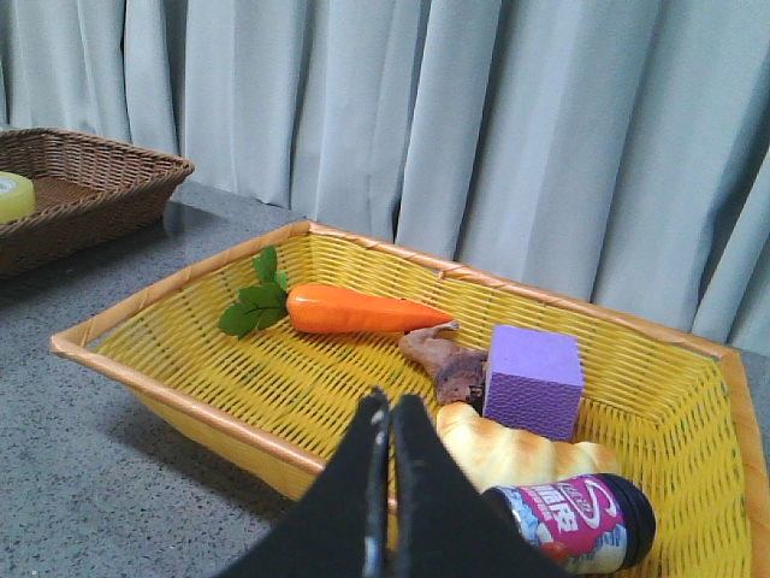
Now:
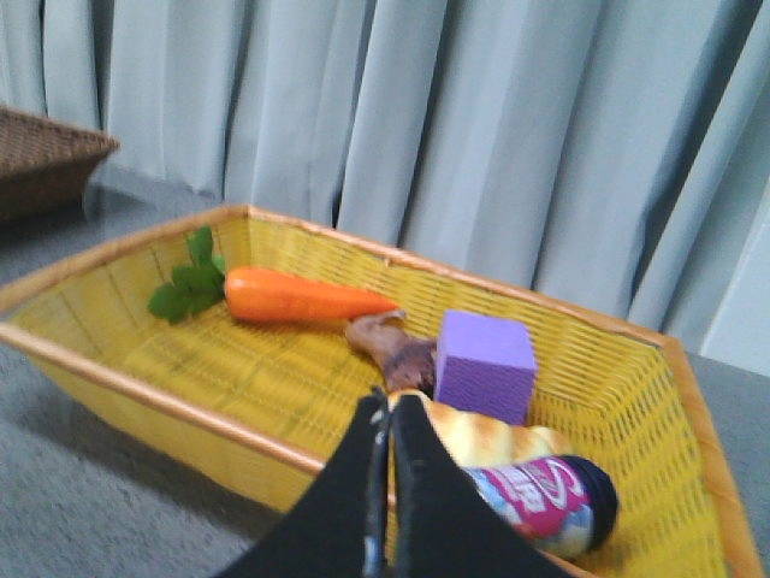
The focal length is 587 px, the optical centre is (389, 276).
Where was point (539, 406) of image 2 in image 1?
[591, 416]
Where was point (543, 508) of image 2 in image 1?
[576, 528]
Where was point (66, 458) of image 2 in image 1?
[149, 466]
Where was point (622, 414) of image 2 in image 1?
[676, 426]
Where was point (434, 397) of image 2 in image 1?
[483, 412]
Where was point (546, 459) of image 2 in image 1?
[585, 478]
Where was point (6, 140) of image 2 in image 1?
[95, 168]
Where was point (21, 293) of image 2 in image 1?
[108, 319]
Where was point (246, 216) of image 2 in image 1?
[307, 234]
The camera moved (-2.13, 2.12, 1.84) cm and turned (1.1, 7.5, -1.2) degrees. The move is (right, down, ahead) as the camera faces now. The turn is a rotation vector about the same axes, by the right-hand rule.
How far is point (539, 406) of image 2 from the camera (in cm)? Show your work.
Same point in image 1: (591, 416)
Lens distortion: small
Corrected for the turn = (591, 416) rotated by (-1.1, -7.5, 1.2) degrees = (506, 426)
Shift in x = 506 - 539 = -33 px
Pixels from centre = 506 - 389 = 117 px
Depth = (focal length * move right - pixels from centre * move ahead) / shift = (587 * (-2.13) - 117 * 1.84) / (-33) = (-1250.31 - 215.28) / (-33) = -1465.59 / (-33) = 44.4 cm
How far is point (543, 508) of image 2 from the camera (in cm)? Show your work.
Same point in image 1: (576, 528)
Lens distortion: small
Corrected for the turn = (576, 528) rotated by (-1.1, -7.5, 1.2) degrees = (490, 536)
Shift in x = 490 - 543 = -53 px
Pixels from centre = 490 - 389 = 101 px
Depth = (focal length * move right - pixels from centre * move ahead) / shift = (587 * (-2.13) - 101 * 1.84) / (-53) = (-1250.31 - 185.84) / (-53) = -1436.15 / (-53) = 27.1 cm
